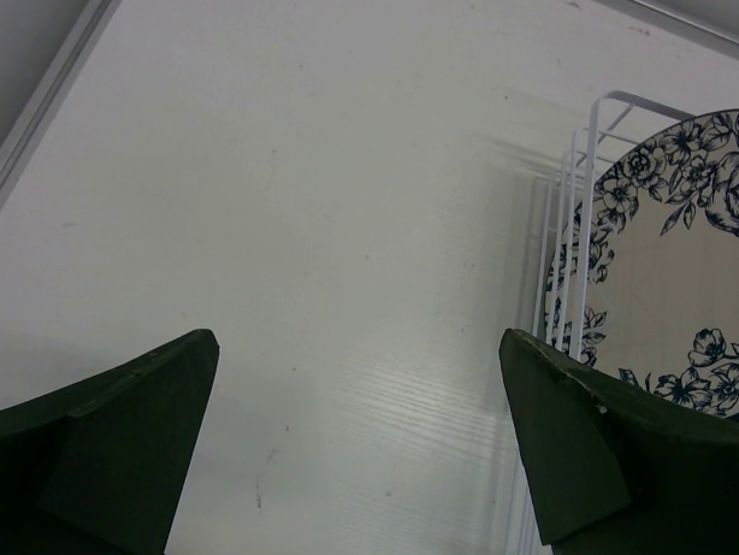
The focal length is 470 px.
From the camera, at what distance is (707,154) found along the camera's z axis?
304 millimetres

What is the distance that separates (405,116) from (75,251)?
301 mm

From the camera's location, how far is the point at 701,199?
0.986ft

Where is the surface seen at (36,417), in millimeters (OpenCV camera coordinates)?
(-57, 24, 80)

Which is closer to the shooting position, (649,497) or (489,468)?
(649,497)

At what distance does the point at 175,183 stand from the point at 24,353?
16.8 centimetres

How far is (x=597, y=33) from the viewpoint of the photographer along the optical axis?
1.654 ft

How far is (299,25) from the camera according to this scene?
447 mm

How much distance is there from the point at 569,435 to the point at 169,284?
0.337 metres

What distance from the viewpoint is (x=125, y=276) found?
36.4cm

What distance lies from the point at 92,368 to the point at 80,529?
30.6 centimetres

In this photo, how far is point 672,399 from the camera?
0.278 metres

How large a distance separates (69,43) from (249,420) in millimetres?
365

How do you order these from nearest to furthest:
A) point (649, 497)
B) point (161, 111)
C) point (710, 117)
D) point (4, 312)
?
point (649, 497) → point (710, 117) → point (4, 312) → point (161, 111)

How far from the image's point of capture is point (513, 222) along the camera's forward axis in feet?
1.407

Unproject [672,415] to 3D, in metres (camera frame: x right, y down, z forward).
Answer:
(0.051, 0.024, 0.078)

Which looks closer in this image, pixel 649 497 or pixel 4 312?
pixel 649 497

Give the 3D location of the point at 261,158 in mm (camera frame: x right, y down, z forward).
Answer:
(-92, -102, 407)

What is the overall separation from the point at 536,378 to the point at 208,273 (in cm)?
31.0

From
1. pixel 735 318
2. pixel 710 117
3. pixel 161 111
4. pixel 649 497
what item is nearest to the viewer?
pixel 649 497

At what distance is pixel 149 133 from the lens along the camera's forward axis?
397 millimetres

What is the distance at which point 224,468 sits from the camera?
34.0 centimetres

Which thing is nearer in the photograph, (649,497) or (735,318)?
(649,497)
